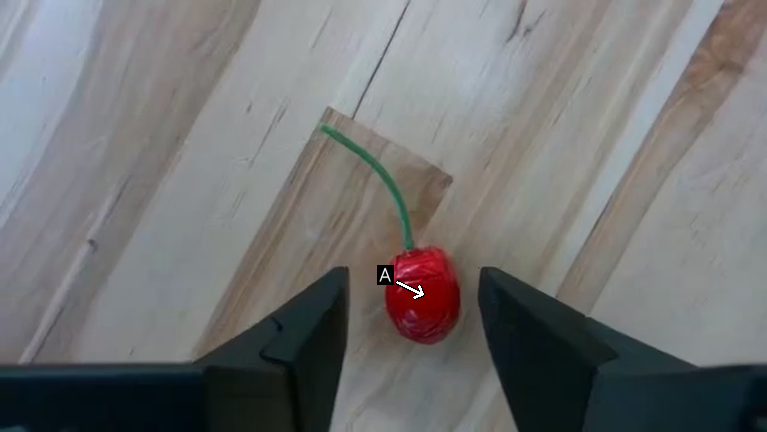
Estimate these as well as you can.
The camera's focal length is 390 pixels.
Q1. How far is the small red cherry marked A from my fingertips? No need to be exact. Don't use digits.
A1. three millimetres

